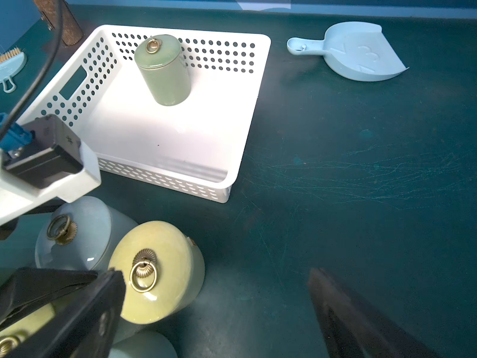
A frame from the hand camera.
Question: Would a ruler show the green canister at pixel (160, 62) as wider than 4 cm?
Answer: Yes

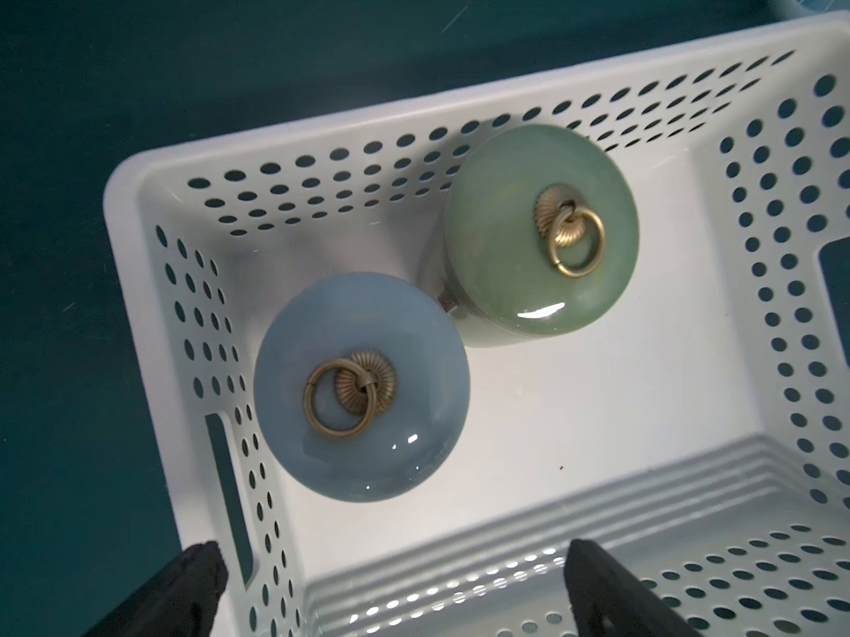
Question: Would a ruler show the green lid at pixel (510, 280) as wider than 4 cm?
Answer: Yes

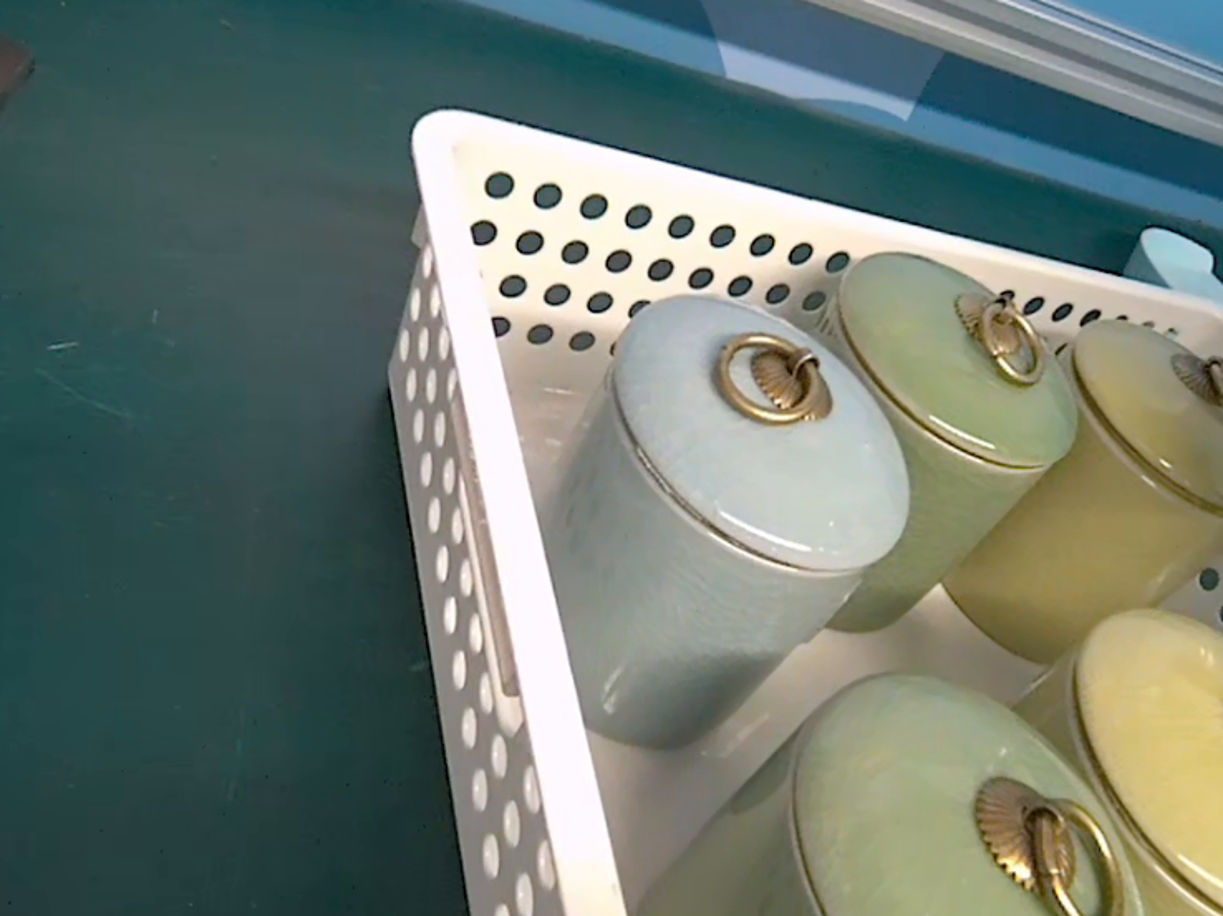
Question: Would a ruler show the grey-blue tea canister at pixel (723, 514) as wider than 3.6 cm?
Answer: Yes

